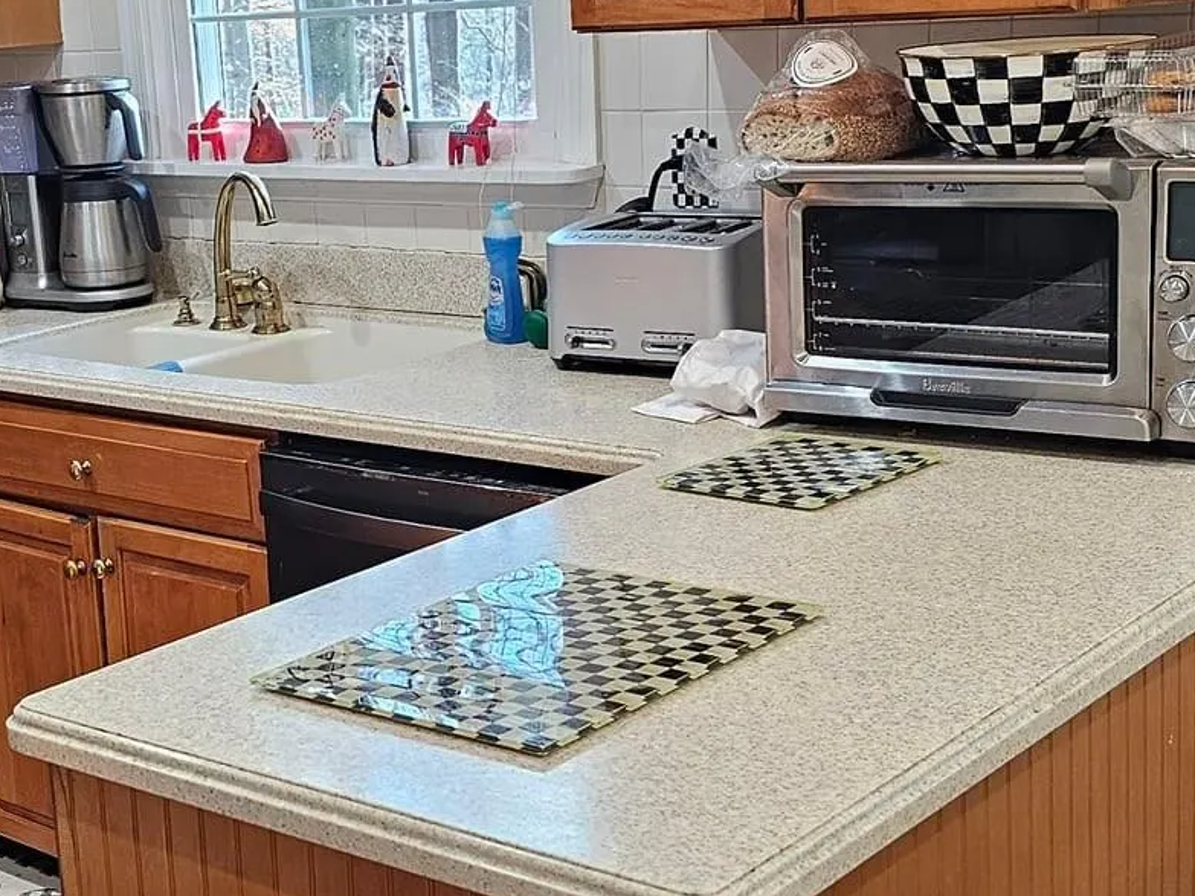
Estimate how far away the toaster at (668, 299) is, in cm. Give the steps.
Edge pixels: (547, 285), (764, 285)
True size: about 28.9 cm
Size in pixels = 764 - 547 = 217 px
Focal length: about 2010 px
Distance from the camera = focal length * true size / size in pixels = 2010 * 28.9 / 217 = 267.7 cm
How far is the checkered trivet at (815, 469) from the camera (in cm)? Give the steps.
Edge pixels: (672, 474), (916, 473)
True size: about 26.6 cm
Size in pixels = sqrt((916 - 672)^2 + (474 - 473)^2) = 244 px
Distance from the camera = focal length * true size / size in pixels = 2010 * 26.6 / 244 = 219.1 cm
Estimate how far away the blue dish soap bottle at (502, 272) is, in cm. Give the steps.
Edge pixels: (505, 199), (506, 345)
True size: about 22.1 cm
Size in pixels = sqrt((506 - 505)^2 + (345 - 199)^2) = 146 px
Distance from the camera = focal length * true size / size in pixels = 2010 * 22.1 / 146 = 304.3 cm
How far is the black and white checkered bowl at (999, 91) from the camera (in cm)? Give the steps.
Edge pixels: (901, 55), (1122, 50)
True size: about 23.9 cm
Size in pixels = sqrt((1122 - 901)^2 + (55 - 50)^2) = 221 px
Distance from the camera = focal length * true size / size in pixels = 2010 * 23.9 / 221 = 217.4 cm
